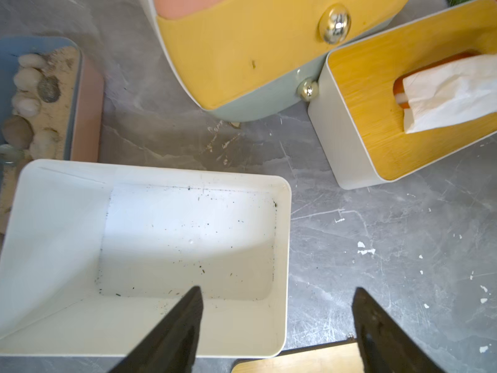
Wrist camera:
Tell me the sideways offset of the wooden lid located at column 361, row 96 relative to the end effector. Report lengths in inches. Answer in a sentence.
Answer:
To be in line with the wooden lid located at column 361, row 96, the fingertips should slide 3.2 inches to the right.
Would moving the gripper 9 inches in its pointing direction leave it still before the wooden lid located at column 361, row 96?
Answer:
No
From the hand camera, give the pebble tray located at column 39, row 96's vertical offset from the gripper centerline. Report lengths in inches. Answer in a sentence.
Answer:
According to the wrist camera, the pebble tray located at column 39, row 96 sits relative to the claw's center line at 2.4 inches up.
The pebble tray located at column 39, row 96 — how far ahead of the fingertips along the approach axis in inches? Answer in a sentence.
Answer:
Counting only the direction the gripper points, the pebble tray located at column 39, row 96 is ahead of the jaw tips by 7.2 inches.
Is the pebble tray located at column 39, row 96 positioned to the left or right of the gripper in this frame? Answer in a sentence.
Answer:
Horizontally, the pebble tray located at column 39, row 96 is offset from the gripper to the left.
